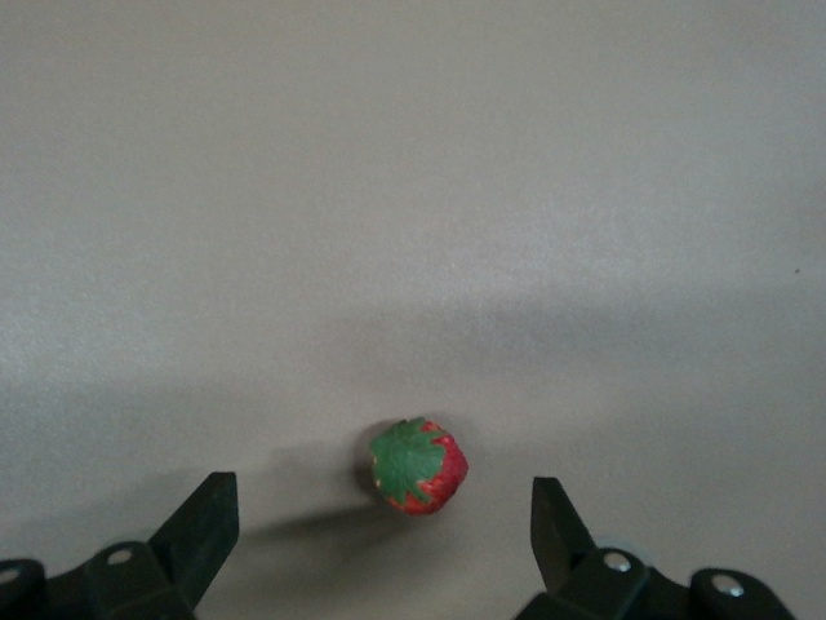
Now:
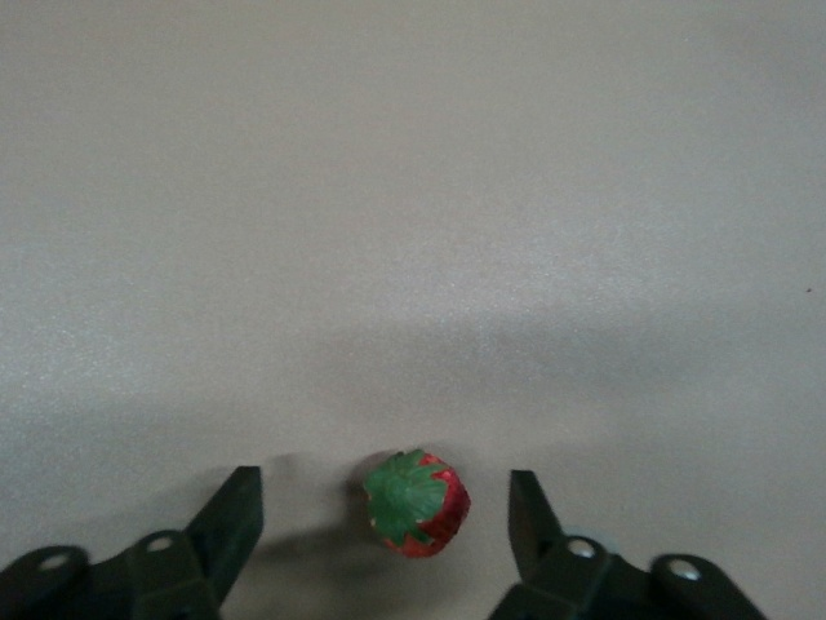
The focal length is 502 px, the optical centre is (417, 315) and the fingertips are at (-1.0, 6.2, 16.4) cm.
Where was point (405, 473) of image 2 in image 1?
[408, 438]
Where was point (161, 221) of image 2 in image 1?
[180, 205]
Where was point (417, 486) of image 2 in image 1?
[418, 450]
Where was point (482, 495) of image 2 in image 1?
[479, 460]
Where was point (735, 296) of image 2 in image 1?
[724, 276]
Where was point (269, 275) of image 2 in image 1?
[281, 256]
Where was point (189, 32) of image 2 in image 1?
[201, 23]
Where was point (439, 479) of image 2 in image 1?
[438, 444]
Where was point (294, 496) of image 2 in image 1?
[304, 462]
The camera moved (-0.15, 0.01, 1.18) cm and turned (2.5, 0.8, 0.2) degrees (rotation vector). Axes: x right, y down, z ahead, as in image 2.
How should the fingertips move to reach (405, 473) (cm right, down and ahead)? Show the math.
Same point in image 1: (408, 438)
Lens distortion: small
Without the rotation = (408, 438) rotated by (-2.5, -0.8, -0.2) degrees = (401, 462)
Disparity in y = 462 - 473 = -11 px
Pixels from centre = 462 - 315 = 147 px
Depth = (focal length · move down - pixels from centre · move ahead) / disparity = (502 · 0.01 - 147 · 1.18) / (-11) = (5.02 - 173.46) / (-11) = -168.44 / (-11) = 15.3 cm
Right of the camera = (x - centre x) · depth / focal length = (405 - 417) · 15.3 / 502 = -0.4 cm
Down from the camera = (y - centre y) · depth / focal length = (473 - 315) · 15.3 / 502 = 4.8 cm
Offset = (right, down, depth) - fingertips = (-0.4, 4.8, 15.3) - (-1.0, 6.2, 16.4) = (0.6, -1.4, -1.1) cm
Between the fingers? maybe
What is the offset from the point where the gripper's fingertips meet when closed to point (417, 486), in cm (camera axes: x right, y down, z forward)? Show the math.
Same point in image 1: (418, 450)
Lens distortion: small
Without the rotation = (418, 450) rotated by (-2.5, -0.8, -0.2) degrees = (411, 474)
Disparity in y = 474 - 486 = -12 px
Pixels from centre = 474 - 315 = 159 px
Depth = (focal length · move down - pixels from centre · move ahead) / disparity = (502 · 0.01 - 159 · 1.18) / (-12) = (5.02 - 187.62) / (-12) = -182.6 / (-12) = 15.2 cm
Right of the camera = (x - centre x) · depth / focal length = (417 - 417) · 15.2 / 502 = 0.0 cm
Down from the camera = (y - centre y) · depth / focal length = (486 - 315) · 15.2 / 502 = 5.2 cm
Offset = (right, down, depth) - fingertips = (0.0, 5.2, 15.2) - (-1.0, 6.2, 16.4) = (1.0, -1.0, -1.2) cm
Between the fingers? maybe
